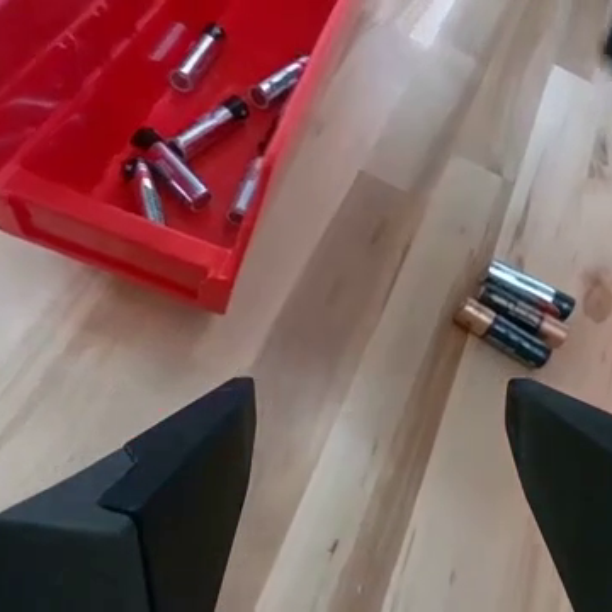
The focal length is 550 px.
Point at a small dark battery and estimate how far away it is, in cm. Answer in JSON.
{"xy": [476, 317], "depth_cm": 27.2}
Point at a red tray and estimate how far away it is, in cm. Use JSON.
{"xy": [65, 62], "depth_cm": 21.1}
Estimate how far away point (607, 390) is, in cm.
28.1
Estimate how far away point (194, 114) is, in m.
0.297
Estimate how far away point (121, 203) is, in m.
0.258
